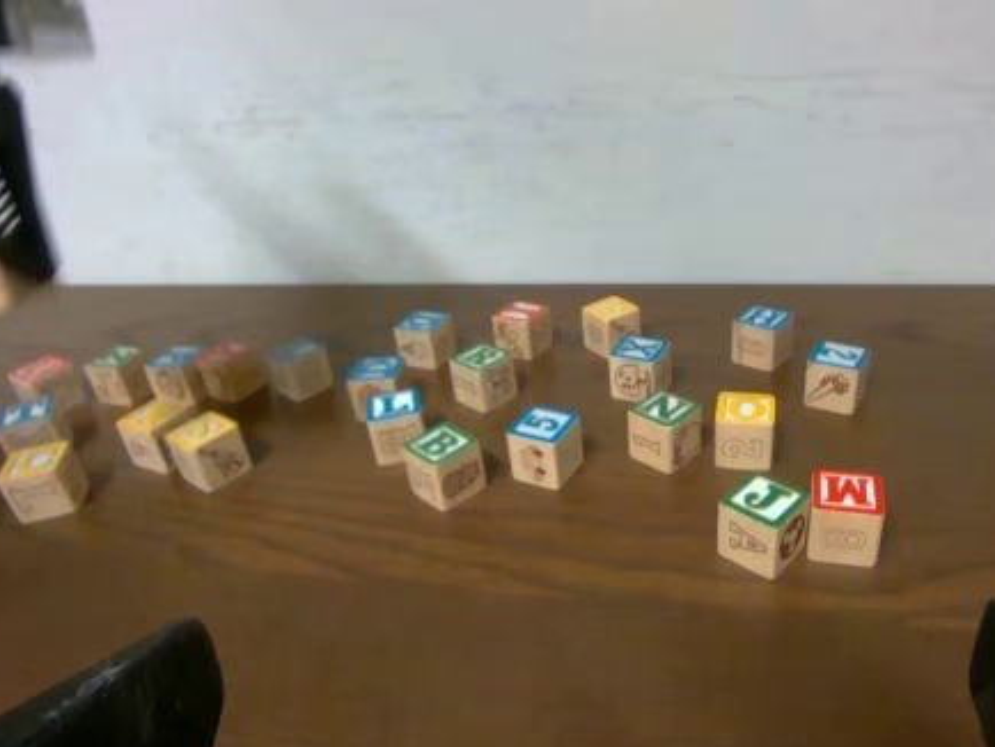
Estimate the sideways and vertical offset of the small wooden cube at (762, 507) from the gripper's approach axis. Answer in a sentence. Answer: The alignment correction needed for the small wooden cube at (762, 507) in the gripper's own frame is 7.8cm to the right and 10.2cm down.
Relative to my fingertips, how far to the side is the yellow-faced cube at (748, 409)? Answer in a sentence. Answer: The lateral move that lines the hand up with the yellow-faced cube at (748, 409) is 8.7cm to the right.
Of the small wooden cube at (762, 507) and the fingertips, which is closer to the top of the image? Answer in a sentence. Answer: The small wooden cube at (762, 507) is nearer the top of the image than the fingertips.
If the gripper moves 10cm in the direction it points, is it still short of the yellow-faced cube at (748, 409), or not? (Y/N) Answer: Y.
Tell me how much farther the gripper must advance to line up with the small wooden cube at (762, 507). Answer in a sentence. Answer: The fingertips would draw even with the small wooden cube at (762, 507) after a forward move of 20.6cm.
